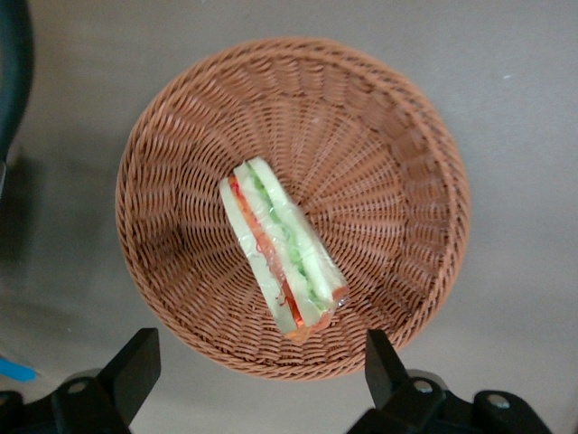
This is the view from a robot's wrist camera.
* **relative depth the spot at (12, 299) wrt the spot at (323, 146):** 3.4 in
* **point-to-point distance the spot at (450, 233)–the spot at (12, 299):** 18.4 in
* **sensor-to-spot at (145, 288) distance:** 12.4 in
* **sensor-to-spot at (191, 351) distance:** 15.5 in
* **range the spot at (323, 146) to the spot at (145, 288):** 8.1 in
* **the spot at (51, 132)/the spot at (450, 233) farther from lens:** the spot at (51, 132)
